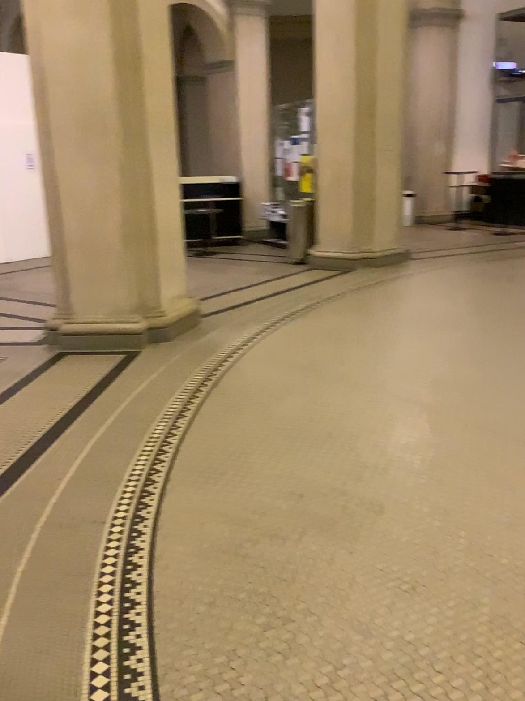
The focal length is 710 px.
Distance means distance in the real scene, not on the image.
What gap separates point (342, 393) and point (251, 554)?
2.04 m

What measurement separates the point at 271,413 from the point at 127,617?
2090mm

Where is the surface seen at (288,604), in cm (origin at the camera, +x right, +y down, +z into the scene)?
(9, 90, 252)

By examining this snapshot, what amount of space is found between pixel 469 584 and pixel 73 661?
141cm

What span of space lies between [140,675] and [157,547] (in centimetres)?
76

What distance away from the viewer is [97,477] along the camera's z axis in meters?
3.61

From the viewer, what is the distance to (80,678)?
86.0 inches

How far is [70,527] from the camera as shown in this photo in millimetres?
3107

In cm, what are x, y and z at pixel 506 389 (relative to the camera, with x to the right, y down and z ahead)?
(163, 26, 471)

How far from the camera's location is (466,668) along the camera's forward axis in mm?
2173

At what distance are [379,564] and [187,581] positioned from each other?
0.74 metres

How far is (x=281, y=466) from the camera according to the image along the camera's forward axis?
144 inches

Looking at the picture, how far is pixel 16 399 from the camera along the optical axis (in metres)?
4.71

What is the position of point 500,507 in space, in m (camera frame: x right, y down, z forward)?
(1.06, 0.70, 3.16)

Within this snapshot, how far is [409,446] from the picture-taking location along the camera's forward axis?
385 centimetres

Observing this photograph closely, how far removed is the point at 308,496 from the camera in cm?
333

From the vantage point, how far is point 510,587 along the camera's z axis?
8.45ft
